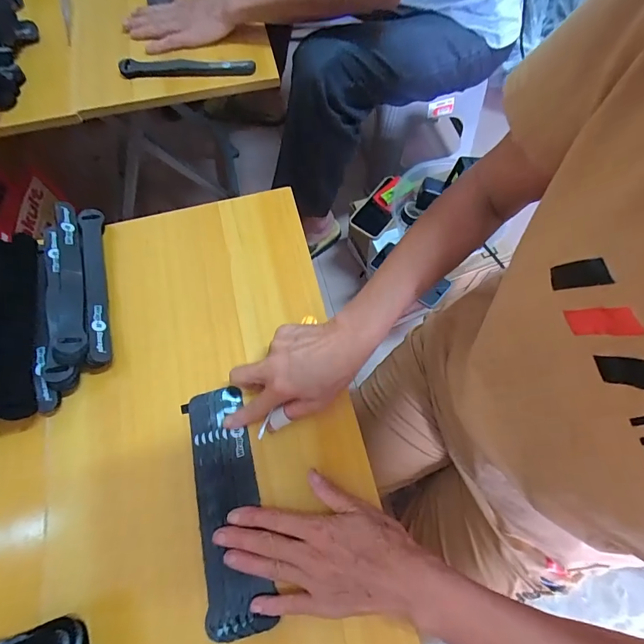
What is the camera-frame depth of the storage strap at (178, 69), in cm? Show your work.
Edge pixels: (119, 69), (256, 69)
Real size across the view ≈ 20.0 cm
Apparent size = 256 - 119 = 137 px
Focal length ≈ 370 px
Depth = focal length * real size / apparent size = 370 * 20.0 / 137 = 54.0 cm
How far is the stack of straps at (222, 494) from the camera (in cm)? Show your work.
Edge pixels: (215, 389), (243, 638)
Real size across the view ≈ 22.7 cm
Apparent size = sqrt((243 - 215)^2 + (638 - 389)^2) = 251 px
Depth = focal length * real size / apparent size = 370 * 22.7 / 251 = 33.5 cm
